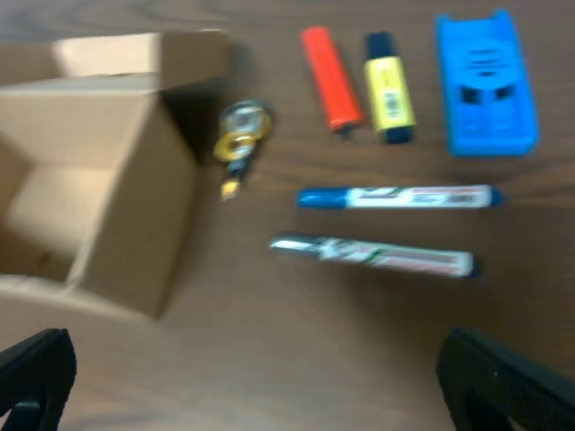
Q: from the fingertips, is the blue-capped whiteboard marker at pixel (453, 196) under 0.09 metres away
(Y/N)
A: N
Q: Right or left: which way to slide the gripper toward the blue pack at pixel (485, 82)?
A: right
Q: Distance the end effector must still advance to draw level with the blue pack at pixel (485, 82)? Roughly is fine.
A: approx. 9 inches
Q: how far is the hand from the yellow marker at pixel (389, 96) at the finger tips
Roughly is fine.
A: approx. 11 inches
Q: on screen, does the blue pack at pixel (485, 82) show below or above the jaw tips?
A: above
